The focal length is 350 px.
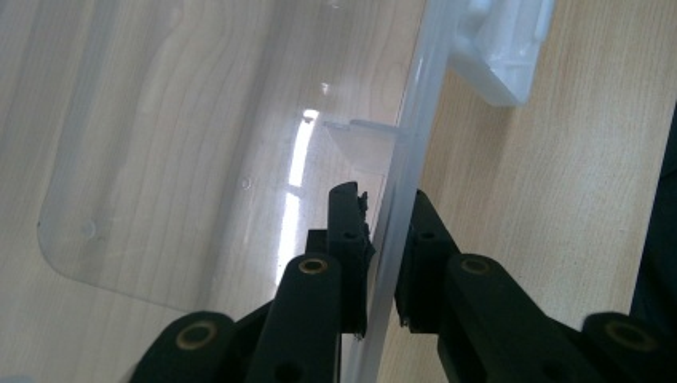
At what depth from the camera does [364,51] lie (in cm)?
17.6

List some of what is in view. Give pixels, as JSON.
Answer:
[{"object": "white latch", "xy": [500, 48]}]

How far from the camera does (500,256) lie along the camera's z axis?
168 mm

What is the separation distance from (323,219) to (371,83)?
0.239ft

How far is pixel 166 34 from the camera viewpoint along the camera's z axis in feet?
0.604

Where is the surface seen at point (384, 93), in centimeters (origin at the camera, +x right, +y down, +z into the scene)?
(2.3, -5.0, 17.4)

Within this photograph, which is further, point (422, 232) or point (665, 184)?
point (665, 184)

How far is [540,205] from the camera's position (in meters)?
0.167

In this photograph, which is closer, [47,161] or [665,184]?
[665,184]

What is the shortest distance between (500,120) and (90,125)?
0.704ft

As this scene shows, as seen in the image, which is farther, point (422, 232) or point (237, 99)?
point (237, 99)

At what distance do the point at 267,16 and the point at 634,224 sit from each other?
20.8cm

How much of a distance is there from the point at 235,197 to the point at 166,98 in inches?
2.56

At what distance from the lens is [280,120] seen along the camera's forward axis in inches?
7.01

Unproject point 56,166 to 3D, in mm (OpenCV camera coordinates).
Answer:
(-154, -14, 187)

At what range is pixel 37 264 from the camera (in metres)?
0.186

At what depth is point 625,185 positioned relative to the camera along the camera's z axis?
163mm

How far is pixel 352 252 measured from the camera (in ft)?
0.253
